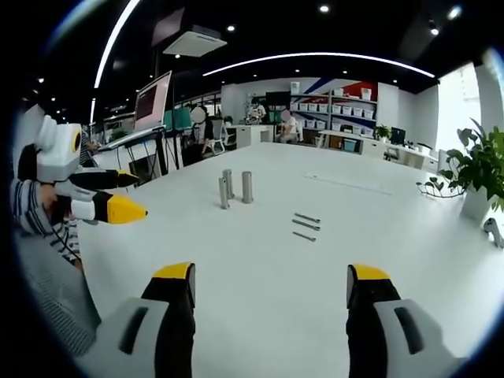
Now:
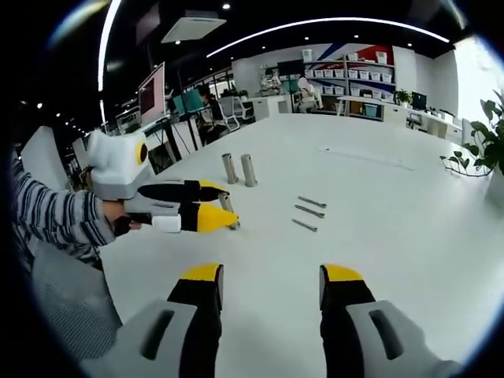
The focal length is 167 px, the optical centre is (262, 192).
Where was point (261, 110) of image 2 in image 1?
[243, 138]
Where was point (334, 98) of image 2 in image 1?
[315, 131]
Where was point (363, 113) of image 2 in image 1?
[342, 147]
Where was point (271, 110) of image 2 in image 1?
[253, 139]
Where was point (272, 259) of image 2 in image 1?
[278, 265]
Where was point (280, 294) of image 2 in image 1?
[292, 295]
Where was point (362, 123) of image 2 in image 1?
[344, 155]
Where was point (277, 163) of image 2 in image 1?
[269, 184]
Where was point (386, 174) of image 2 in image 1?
[369, 198]
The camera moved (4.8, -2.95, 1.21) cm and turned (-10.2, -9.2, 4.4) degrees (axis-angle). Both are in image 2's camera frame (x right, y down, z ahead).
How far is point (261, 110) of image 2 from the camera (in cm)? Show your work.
Same point in image 1: (243, 138)
Lens distortion: too large to triangulate
Estimated depth ≈ 318.6 cm
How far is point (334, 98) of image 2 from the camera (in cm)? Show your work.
Same point in image 1: (315, 131)
Lens distortion: too large to triangulate
Estimated depth ≈ 407.9 cm
